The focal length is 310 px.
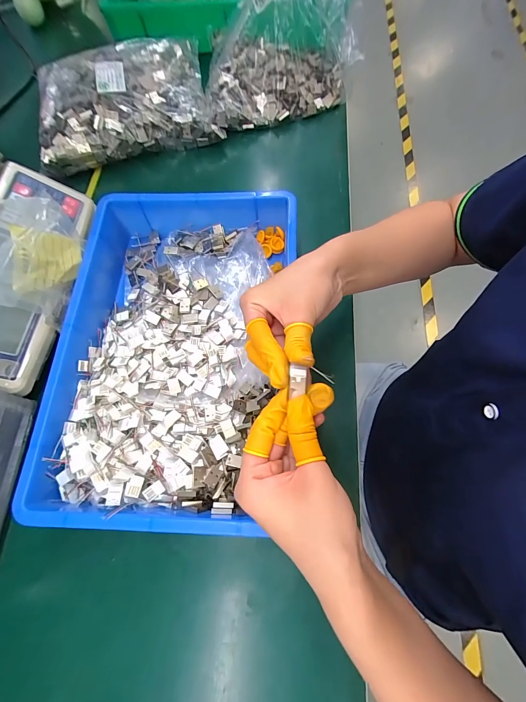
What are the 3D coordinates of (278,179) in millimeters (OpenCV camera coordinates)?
(28, -315, 565)

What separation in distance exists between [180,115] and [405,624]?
0.629 metres

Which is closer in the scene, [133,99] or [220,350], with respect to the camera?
[220,350]

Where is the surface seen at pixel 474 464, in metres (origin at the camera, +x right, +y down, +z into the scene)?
(0.146, 0.078, 0.211)

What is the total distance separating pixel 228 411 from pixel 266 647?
0.203 m

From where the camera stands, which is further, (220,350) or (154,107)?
(154,107)

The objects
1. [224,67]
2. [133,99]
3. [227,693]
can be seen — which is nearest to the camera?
[227,693]

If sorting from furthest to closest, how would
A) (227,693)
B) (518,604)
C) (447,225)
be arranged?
(447,225), (227,693), (518,604)

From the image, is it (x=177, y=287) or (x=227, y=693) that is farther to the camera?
(x=177, y=287)

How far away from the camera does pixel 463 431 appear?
0.741 ft

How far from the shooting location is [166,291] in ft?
1.264

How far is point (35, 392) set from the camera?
0.349 m

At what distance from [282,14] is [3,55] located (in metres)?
0.744

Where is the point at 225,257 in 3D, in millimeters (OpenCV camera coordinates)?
(-48, -119, 392)

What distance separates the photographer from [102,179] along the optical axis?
508 millimetres

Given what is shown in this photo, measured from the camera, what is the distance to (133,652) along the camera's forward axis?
0.888 feet

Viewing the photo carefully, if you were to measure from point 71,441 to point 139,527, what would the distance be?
108 mm

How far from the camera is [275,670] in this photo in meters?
0.256

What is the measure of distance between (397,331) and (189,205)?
1040 mm

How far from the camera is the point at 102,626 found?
0.919 ft

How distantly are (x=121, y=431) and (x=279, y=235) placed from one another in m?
0.301

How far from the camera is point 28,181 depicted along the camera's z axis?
383 millimetres

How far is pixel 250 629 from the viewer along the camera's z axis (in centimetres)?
27.2
